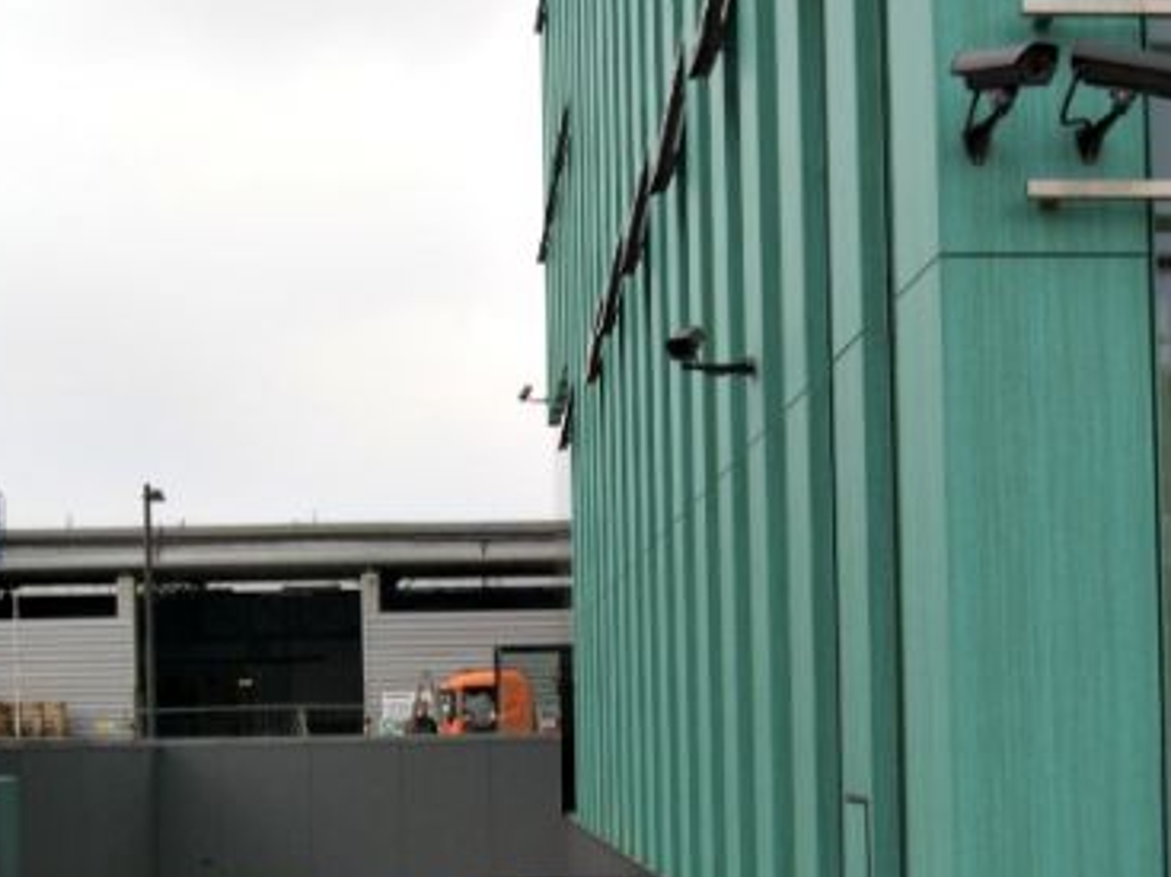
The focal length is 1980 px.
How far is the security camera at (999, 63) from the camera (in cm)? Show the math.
Edge pixels: (953, 74), (1058, 54)
Real size ≈ 38.4 cm
Size in the image = sqrt((1058 - 953)^2 + (74 - 54)^2) = 107 px
Depth = focal length * real size / size in the image = 1980 * 38.4 / 107 = 710.6 cm
